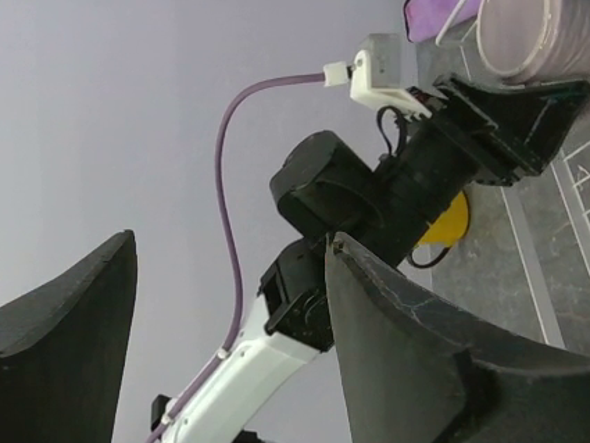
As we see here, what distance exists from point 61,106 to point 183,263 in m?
0.33

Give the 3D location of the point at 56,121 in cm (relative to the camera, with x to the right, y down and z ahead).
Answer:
(-39.4, -16.5, 85.1)

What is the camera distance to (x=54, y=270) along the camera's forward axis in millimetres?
855

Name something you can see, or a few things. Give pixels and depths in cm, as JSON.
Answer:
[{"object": "pink mug", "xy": [542, 13], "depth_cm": 39.4}]

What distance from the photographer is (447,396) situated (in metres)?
0.07

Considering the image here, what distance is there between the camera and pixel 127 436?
889 mm

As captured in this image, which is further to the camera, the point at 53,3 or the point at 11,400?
the point at 53,3

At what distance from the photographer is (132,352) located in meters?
0.89

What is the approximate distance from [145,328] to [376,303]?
84.8cm

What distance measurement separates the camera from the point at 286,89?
3.032 feet

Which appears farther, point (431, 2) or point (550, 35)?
point (431, 2)

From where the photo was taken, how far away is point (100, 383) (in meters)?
0.11

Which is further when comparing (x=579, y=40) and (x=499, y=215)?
(x=499, y=215)

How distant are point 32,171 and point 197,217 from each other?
0.28 m

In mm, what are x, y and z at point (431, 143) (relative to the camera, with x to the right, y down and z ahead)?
(101, -59, 417)

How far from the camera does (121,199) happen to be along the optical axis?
2.872ft

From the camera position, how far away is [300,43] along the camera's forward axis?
3.056 feet

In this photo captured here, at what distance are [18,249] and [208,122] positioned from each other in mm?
376
